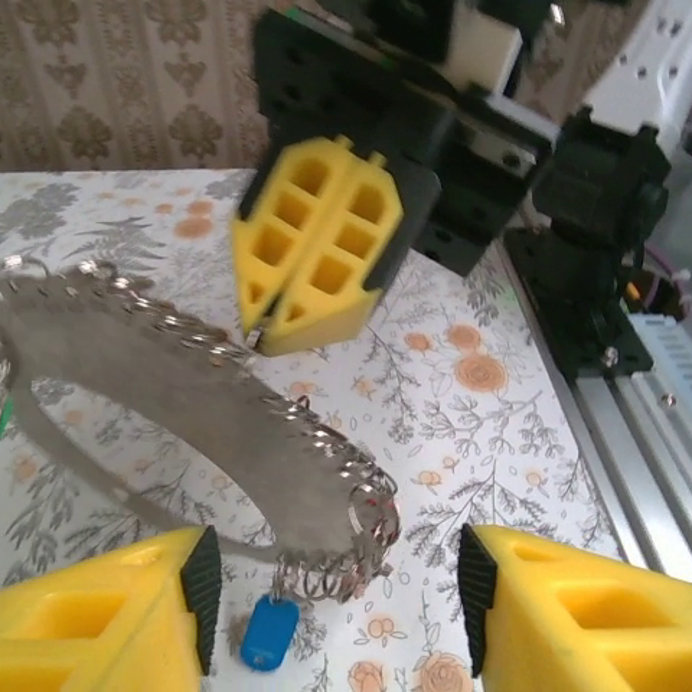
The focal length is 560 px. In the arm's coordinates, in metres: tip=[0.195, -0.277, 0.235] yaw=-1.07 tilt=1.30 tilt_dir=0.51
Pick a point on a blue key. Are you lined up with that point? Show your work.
Blue key: at (274, 620)
Going straight down, the gripper lands: below the picture
Gap right in the picture ≈ -0.038 m
Gap up in the picture ≈ 0.072 m
Picture right, in the arm's axes = (cos(yaw), sin(yaw)) = (cos(-1.07), sin(-1.07)) = (0.480, -0.877)
Picture up, in the arm's axes = (-sin(yaw), cos(yaw)) = (0.877, 0.480)
Move = gap right × picture right + gap up × picture up = -0.038 × (0.480, -0.877) + 0.072 × (0.877, 0.480) = (0.045, 0.068) m
Target = tip + move = (0.195, -0.277) + (0.045, 0.068) = (0.240, -0.209) m
Length of the move = √(0.045² + 0.068²) = 0.082 m
Lined up (within 0.02 m)? 0.082 ≥ 0.02, so no
